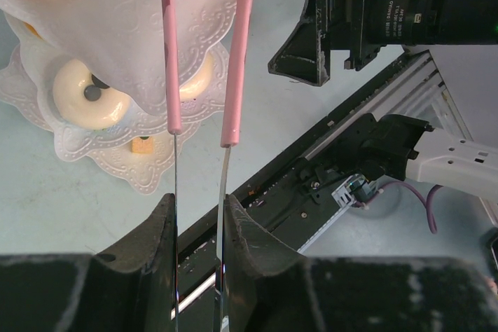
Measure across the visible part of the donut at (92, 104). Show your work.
True size ≈ 6.6 cm
Edge pixels: (55, 77), (117, 122)
Size in the image = √((117 − 55)² + (122 − 77)²) = 77 px
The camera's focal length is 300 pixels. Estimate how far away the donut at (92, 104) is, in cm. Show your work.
Distance from the camera = focal length × true size ÷ size in the image = 300 × 6.6 ÷ 77 = 25.7 cm
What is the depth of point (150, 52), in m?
0.19
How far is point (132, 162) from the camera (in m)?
0.43
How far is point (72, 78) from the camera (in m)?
0.27
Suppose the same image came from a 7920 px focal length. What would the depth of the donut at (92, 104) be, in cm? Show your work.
Distance from the camera = focal length × true size ÷ size in the image = 7920 × 6.6 ÷ 77 = 678.9 cm
